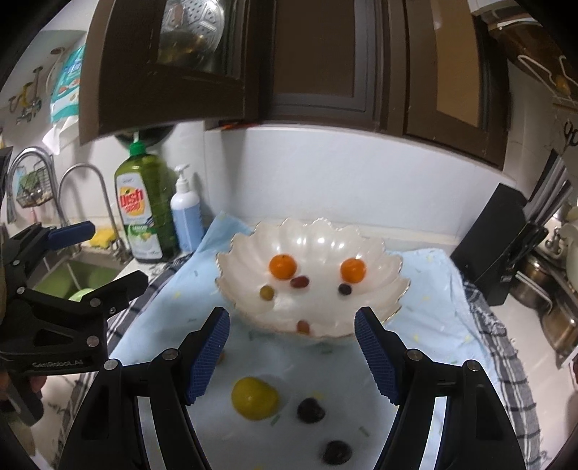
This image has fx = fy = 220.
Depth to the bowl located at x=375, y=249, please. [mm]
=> 374
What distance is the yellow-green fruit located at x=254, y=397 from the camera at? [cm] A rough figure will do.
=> 17
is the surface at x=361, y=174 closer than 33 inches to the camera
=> Yep
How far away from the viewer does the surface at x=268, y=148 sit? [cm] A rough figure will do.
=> 38
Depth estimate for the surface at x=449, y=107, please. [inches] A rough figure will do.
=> 14
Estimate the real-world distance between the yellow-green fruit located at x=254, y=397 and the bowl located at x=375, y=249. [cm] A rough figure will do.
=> 31
